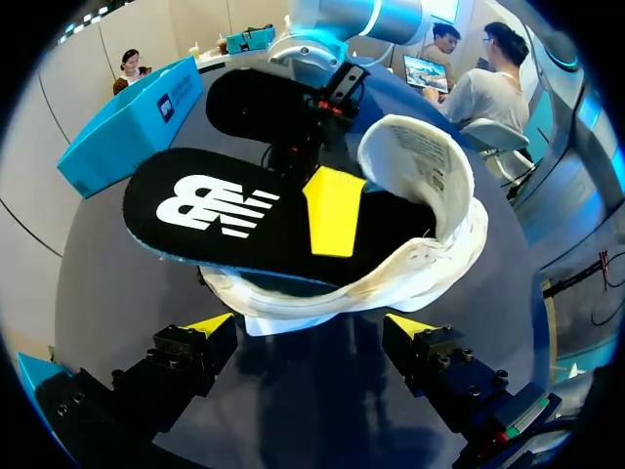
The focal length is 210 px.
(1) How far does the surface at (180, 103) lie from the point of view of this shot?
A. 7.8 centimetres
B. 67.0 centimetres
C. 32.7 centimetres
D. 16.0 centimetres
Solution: C.
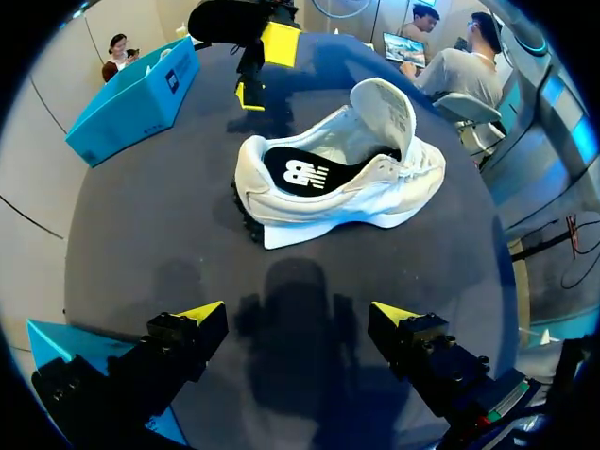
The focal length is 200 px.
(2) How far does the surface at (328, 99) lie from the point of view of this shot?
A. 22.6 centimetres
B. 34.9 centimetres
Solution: B.
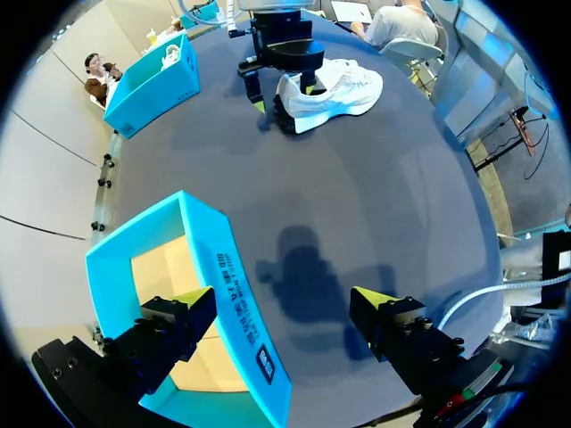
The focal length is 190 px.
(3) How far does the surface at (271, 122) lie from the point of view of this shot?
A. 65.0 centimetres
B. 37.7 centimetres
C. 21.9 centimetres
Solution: B.
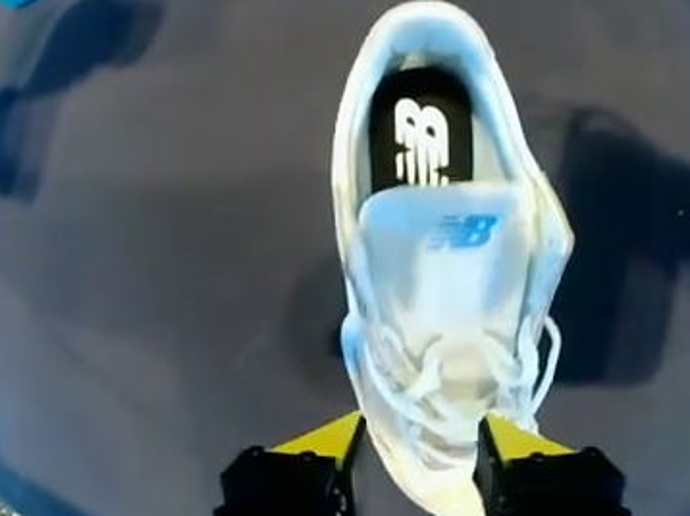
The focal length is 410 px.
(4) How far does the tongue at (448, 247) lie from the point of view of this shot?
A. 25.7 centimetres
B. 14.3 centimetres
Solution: B.
